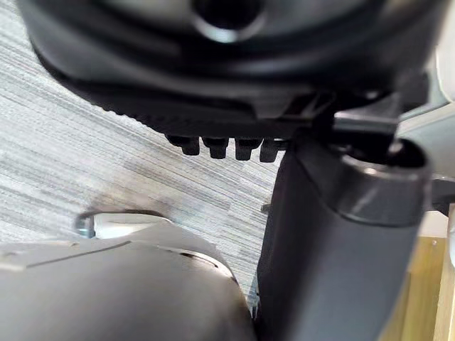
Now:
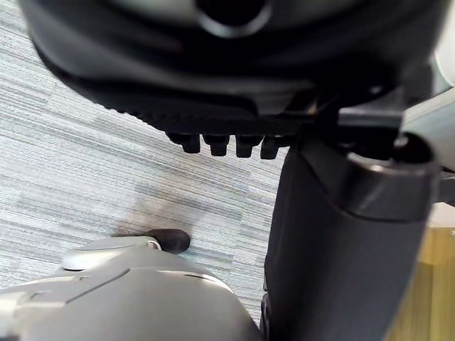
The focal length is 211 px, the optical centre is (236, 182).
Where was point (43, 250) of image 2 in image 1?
[20, 215]
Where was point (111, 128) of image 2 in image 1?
hidden
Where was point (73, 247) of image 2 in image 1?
[53, 216]
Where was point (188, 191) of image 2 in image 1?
[179, 175]
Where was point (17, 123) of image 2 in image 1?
[10, 82]
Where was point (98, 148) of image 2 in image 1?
[91, 119]
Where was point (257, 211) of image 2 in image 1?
[245, 204]
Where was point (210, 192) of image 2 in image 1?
[200, 179]
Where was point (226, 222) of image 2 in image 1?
[213, 211]
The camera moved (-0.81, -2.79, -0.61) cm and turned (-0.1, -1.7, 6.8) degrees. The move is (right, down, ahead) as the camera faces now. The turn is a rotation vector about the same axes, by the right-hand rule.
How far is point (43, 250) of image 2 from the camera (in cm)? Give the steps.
Match in image 1: (20, 215)
Lens distortion: small
Corrected for the turn = (20, 215) rotated by (0.1, 1.7, -6.8) degrees = (38, 238)
Parallax in y = 238 - 250 = -12 px
Pixels from centre = 238 - 182 = 56 px
Depth = (focal length * move down - pixels from centre * move ahead) / parallax = (211 * (-2.79) - 56 * (-0.61)) / (-12) = (-588.69 - (-34.16)) / (-12) = -554.53 / (-12) = 46.2 cm
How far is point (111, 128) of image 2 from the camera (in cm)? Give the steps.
Match in image 1: hidden, so can't triangulate
Depth by eye ≈ 52.3 cm
